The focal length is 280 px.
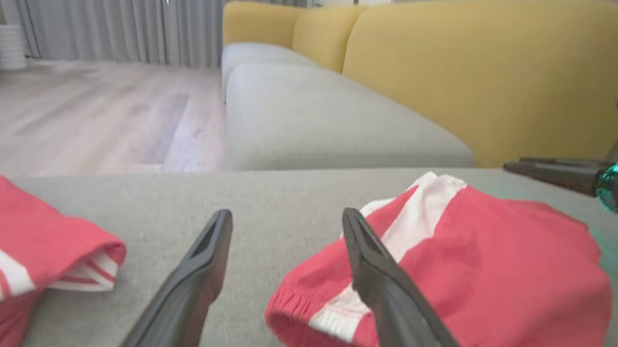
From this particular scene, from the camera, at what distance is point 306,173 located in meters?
0.379

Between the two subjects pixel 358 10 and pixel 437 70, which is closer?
pixel 437 70

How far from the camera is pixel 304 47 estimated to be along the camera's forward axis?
2.217m

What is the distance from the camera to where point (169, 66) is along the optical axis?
3.062 metres

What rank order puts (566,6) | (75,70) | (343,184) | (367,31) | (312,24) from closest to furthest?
(343,184) < (566,6) < (367,31) < (312,24) < (75,70)

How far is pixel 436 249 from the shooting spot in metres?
0.207

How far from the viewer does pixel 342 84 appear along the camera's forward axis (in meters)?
1.094

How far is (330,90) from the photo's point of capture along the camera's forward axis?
3.065ft

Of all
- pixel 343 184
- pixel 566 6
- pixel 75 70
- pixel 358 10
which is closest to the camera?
pixel 343 184

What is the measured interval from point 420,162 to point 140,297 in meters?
0.584

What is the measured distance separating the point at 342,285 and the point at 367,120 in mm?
583

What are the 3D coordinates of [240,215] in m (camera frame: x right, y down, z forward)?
(-0.065, 0.040, 0.263)

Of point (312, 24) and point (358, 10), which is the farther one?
point (312, 24)

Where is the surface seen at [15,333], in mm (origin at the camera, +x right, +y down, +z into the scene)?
(-160, 87, 129)

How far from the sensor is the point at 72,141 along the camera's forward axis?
3.915 feet

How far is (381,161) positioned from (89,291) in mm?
533

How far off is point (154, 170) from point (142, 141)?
320 millimetres

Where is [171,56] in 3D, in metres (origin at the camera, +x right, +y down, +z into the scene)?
(-1.563, -1.332, 3.180)

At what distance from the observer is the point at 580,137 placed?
0.661 metres

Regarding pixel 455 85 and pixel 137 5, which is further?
pixel 137 5

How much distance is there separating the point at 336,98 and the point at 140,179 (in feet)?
2.055

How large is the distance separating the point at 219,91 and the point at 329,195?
224.0 cm

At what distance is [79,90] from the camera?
1901mm
